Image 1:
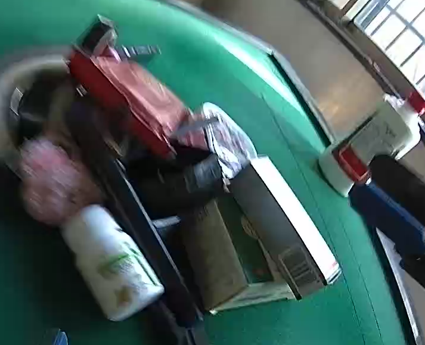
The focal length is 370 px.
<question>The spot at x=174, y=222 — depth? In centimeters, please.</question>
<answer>26.4 centimetres</answer>
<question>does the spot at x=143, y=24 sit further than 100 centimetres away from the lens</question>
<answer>nope</answer>
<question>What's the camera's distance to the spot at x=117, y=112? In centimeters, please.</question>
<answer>21.2 centimetres</answer>
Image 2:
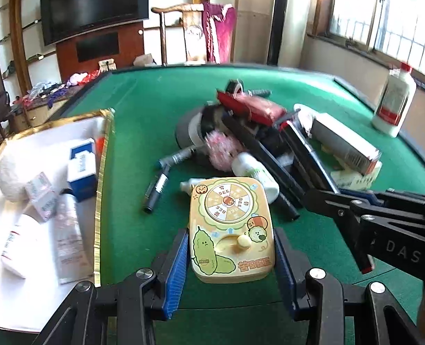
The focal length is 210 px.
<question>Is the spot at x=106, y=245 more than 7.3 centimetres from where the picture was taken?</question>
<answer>yep</answer>
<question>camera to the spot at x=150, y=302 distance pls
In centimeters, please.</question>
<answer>6.3 centimetres</answer>
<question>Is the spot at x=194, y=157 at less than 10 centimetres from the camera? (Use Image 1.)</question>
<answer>nope</answer>
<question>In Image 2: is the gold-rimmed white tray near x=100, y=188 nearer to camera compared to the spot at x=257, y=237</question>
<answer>nope</answer>
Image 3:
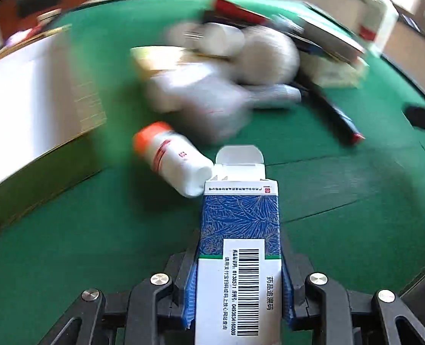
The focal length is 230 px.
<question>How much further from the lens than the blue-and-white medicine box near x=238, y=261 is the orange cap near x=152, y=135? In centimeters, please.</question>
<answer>5.7 centimetres</answer>
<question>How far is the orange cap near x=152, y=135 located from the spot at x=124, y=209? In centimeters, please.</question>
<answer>5.5 centimetres</answer>
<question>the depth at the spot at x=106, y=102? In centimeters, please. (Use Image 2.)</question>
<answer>43.3 centimetres</answer>
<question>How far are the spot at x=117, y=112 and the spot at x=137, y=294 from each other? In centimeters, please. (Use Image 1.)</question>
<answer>10.8 centimetres</answer>
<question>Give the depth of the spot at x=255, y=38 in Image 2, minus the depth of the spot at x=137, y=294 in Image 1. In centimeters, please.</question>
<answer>163.7 centimetres</answer>
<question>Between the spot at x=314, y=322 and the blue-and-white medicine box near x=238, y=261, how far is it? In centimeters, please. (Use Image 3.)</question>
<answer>3.9 centimetres</answer>
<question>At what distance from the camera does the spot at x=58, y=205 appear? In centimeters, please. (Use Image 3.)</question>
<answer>15.0 centimetres</answer>
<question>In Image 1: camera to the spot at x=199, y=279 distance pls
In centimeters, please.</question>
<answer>23.9 centimetres</answer>
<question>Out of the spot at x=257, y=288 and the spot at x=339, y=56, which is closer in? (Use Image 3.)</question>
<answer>the spot at x=257, y=288</answer>
